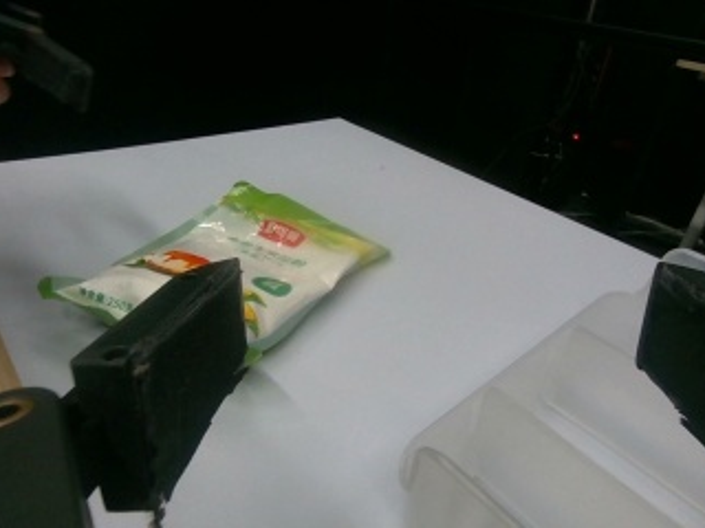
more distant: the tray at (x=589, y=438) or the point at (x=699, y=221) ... point at (x=699, y=221)
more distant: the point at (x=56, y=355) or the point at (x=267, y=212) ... point at (x=267, y=212)
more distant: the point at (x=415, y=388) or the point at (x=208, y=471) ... point at (x=415, y=388)
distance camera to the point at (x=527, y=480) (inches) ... 8.2
